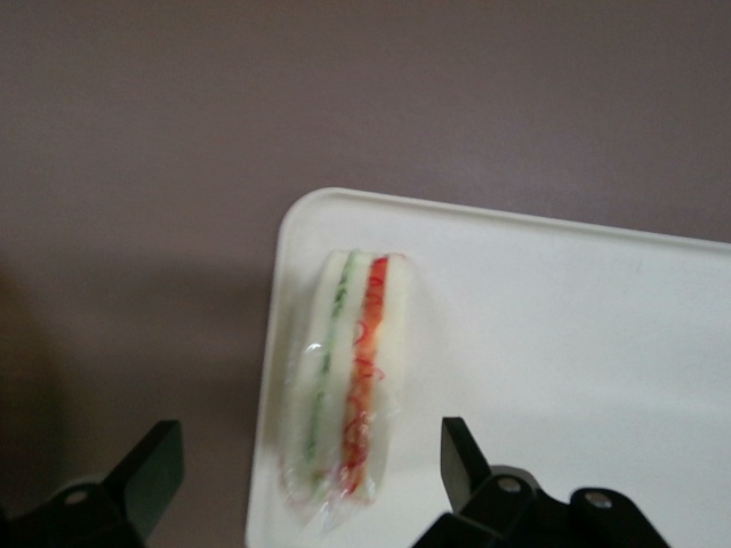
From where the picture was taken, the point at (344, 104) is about 28 cm away.
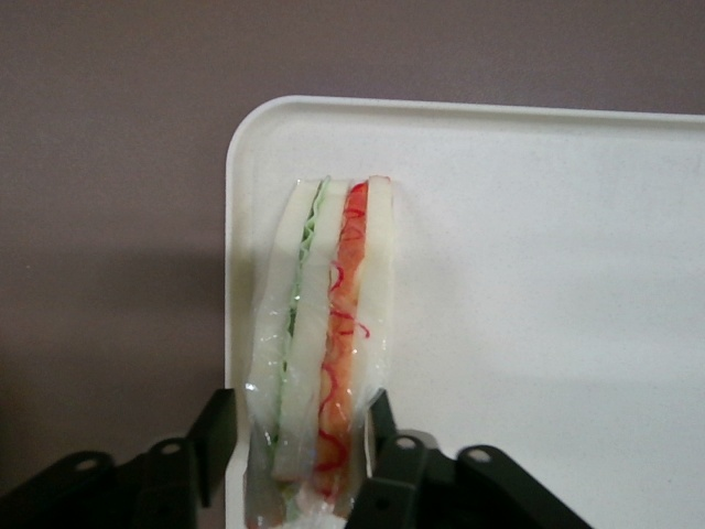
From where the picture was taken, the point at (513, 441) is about 23 cm away.
